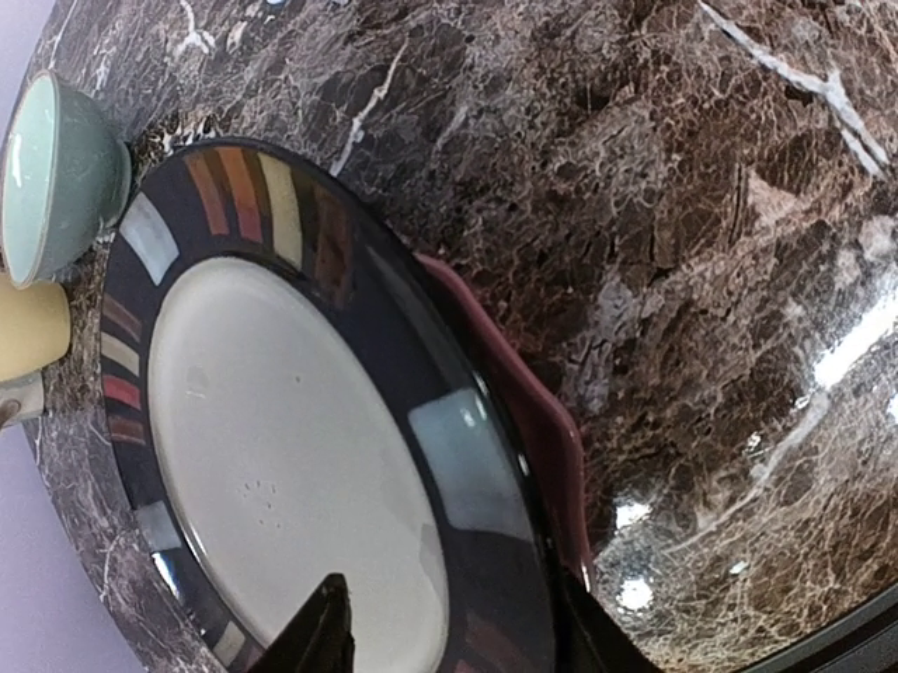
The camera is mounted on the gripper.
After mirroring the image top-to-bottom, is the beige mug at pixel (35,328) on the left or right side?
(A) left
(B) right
A
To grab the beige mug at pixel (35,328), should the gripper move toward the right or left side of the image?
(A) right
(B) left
B
